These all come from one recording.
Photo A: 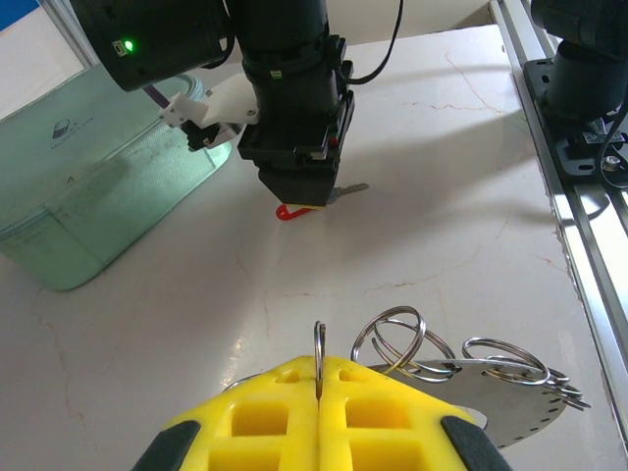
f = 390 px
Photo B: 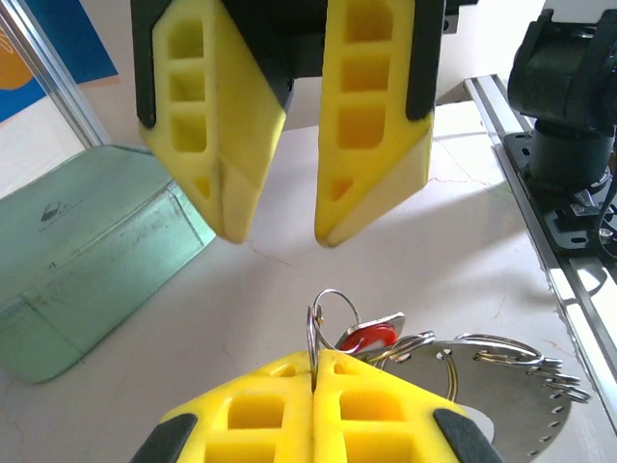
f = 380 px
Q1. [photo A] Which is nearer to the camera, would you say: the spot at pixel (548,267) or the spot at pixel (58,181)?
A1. The spot at pixel (548,267).

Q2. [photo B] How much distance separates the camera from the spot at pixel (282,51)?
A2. 0.137 m.

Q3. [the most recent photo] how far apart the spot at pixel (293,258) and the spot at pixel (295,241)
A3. 0.027 m.

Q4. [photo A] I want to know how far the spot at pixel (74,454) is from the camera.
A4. 0.265 m.

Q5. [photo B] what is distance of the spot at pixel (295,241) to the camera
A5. 0.406 m.

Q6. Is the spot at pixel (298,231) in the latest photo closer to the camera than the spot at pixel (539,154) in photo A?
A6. No.

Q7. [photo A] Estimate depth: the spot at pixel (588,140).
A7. 0.335 m.

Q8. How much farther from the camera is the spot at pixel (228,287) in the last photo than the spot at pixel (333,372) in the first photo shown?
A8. 0.294 m.

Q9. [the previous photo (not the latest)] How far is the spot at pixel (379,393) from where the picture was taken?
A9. 0.073 m.

